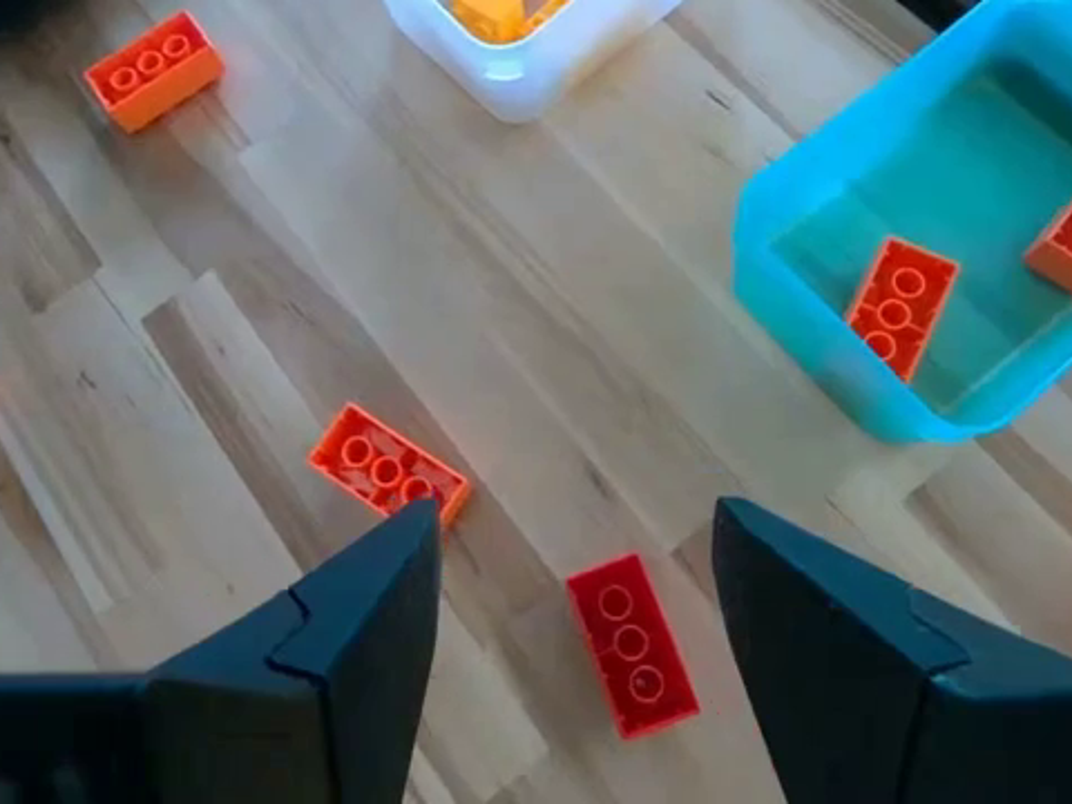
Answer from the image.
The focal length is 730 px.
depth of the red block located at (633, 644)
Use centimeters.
Approximately 28.4 cm.
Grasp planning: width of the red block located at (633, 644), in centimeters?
roughly 3.2 cm
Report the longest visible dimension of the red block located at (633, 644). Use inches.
2.6 in end to end.
